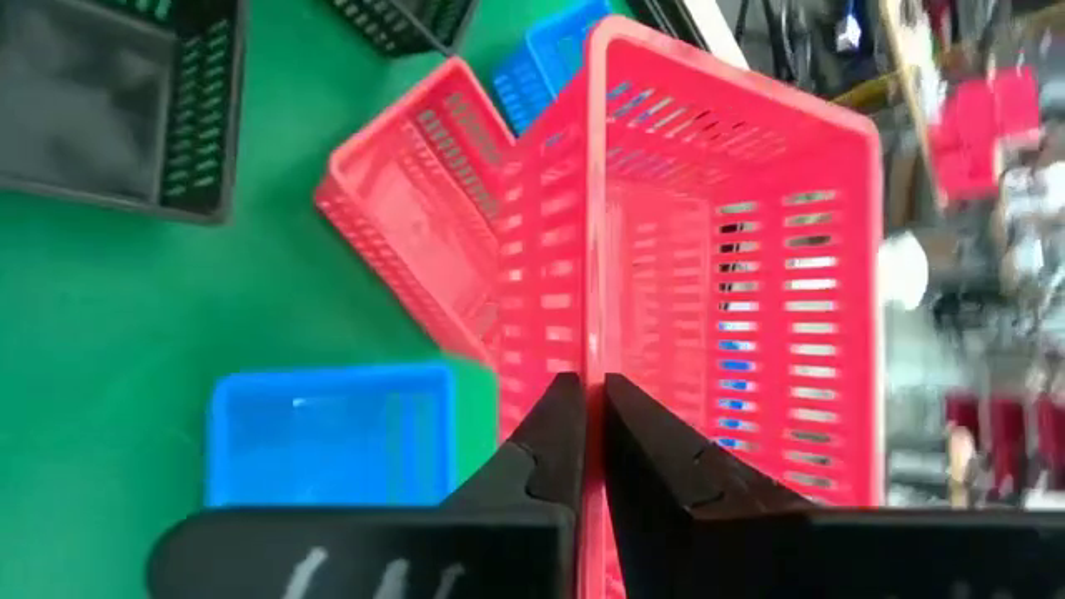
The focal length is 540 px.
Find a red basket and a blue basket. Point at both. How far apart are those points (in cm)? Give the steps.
Red basket: pixel (405, 197), depth ≈ 33.1 cm
Blue basket: pixel (326, 438), depth ≈ 28.7 cm
Difference across the image ≈ 14.0 cm
Depth difference = 33.1 − 28.7 = 4.4 cm
Distance = √(difference across the image² + depth difference²) = √(14.0² + 4.4²) = 14.7 cm
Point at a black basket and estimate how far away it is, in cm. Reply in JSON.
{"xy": [120, 67], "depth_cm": 23.2}
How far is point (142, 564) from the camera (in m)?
0.226
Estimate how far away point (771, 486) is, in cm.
6.3
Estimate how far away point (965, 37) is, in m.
2.964
